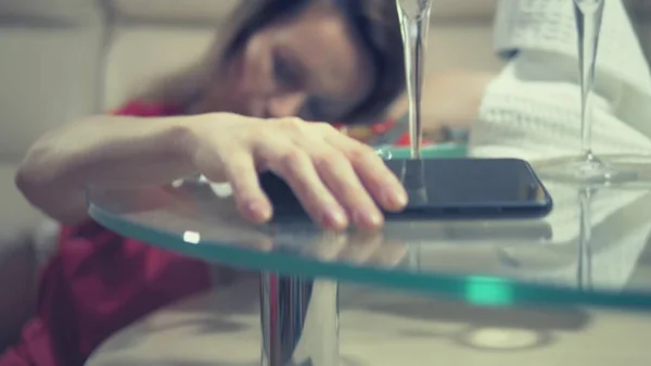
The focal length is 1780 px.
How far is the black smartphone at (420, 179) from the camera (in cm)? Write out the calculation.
Edges: (265, 192), (543, 186)
Real size parallel to the image plane ~ 13.9 cm
Size in the image = sqrt((543 - 265)**2 + (192 - 186)**2) = 278 px
Distance from the camera = focal length * real size / size in the image = 1780 * 13.9 / 278 = 89.0 cm
